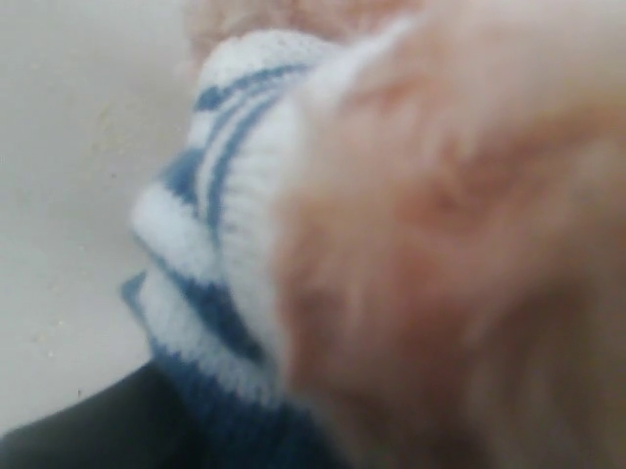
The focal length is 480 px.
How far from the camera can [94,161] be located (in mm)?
183

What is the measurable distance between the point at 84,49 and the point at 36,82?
23 millimetres

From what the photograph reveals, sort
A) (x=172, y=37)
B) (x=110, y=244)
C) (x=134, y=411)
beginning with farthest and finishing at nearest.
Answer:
1. (x=172, y=37)
2. (x=110, y=244)
3. (x=134, y=411)

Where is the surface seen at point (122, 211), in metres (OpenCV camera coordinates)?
(-0.075, 0.000, 0.191)

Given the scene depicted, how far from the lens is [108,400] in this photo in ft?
0.223

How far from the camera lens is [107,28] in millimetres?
189

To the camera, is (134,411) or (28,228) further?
(28,228)

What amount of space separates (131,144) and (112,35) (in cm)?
4.2

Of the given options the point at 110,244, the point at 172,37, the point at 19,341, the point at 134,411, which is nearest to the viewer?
the point at 134,411

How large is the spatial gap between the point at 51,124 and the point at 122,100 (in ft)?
0.099

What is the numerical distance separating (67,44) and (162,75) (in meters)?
0.039

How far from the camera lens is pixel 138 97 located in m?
0.198

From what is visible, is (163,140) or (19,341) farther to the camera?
(163,140)

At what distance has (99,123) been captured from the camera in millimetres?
185

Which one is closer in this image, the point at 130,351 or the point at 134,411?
the point at 134,411

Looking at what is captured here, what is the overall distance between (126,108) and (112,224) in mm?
47

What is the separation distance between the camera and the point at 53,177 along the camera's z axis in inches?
6.78

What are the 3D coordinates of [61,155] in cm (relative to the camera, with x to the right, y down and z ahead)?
(-9.0, -2.0, 17.4)

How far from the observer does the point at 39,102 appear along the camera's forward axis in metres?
0.169

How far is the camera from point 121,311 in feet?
0.623

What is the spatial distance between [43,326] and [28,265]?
22mm

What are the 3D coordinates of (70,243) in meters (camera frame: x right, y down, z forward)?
(-0.087, 0.011, 0.176)

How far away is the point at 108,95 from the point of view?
18.8 centimetres
